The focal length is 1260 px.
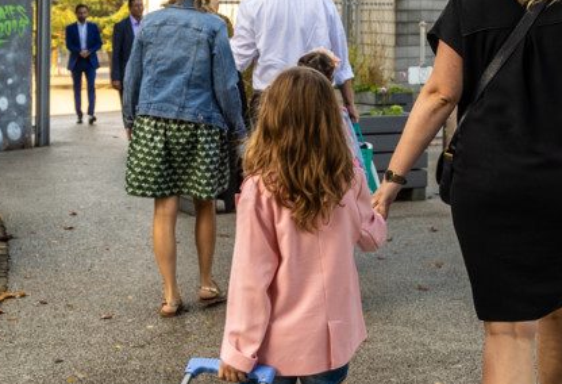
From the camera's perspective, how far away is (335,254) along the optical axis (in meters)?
3.47

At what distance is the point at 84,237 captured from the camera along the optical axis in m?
9.44

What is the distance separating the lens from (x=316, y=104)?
346 centimetres

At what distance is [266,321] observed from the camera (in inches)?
133

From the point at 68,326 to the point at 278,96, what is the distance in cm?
348

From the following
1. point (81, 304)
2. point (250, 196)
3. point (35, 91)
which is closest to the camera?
point (250, 196)

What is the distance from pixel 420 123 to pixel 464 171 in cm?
20

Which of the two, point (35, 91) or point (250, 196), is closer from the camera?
point (250, 196)

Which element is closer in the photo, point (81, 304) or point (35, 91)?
point (81, 304)

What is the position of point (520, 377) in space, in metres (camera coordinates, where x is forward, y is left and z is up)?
(3.70, -0.70, -0.54)

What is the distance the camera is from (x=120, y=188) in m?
12.2

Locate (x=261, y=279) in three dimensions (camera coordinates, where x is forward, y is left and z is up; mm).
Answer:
(3389, 53, -234)

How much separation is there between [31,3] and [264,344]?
13099mm

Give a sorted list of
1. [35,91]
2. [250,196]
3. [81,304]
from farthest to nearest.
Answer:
[35,91] > [81,304] > [250,196]

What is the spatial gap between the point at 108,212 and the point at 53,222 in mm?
641

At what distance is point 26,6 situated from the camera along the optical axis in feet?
51.7

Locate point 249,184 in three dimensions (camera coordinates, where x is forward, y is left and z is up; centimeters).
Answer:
(351, 9, 2)

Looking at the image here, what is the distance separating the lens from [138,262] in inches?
332

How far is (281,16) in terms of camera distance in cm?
771

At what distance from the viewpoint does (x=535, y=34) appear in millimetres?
3615

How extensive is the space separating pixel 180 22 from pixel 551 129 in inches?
137

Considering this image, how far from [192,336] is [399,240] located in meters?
3.18
